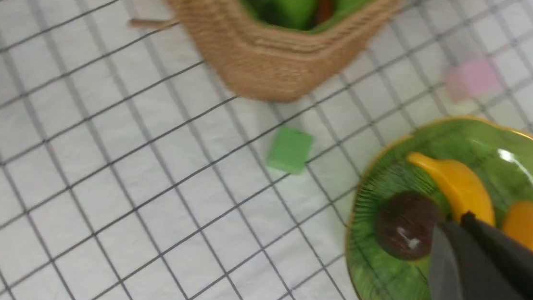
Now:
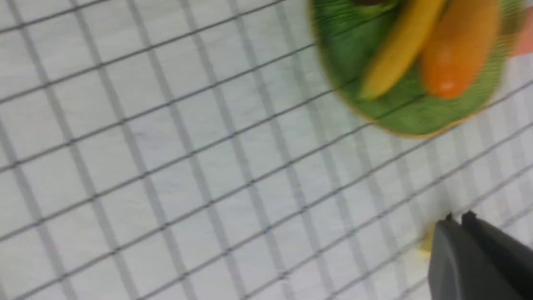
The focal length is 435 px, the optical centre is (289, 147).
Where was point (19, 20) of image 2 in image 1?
out of view
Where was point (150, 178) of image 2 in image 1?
out of view
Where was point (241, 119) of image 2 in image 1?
out of view
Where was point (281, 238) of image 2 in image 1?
out of view
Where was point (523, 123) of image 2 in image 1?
out of view
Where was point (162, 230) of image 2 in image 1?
out of view
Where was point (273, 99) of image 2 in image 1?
out of view
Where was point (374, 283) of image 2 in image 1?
out of view
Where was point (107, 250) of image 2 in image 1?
out of view
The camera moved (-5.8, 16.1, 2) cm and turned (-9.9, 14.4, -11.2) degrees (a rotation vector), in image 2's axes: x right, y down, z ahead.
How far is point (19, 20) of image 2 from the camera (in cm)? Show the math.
Same point in image 1: out of view, so can't triangulate
Depth by eye: about 34.5 cm
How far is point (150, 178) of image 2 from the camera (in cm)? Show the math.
Same point in image 1: out of view, so can't triangulate
Depth by eye: about 38.3 cm
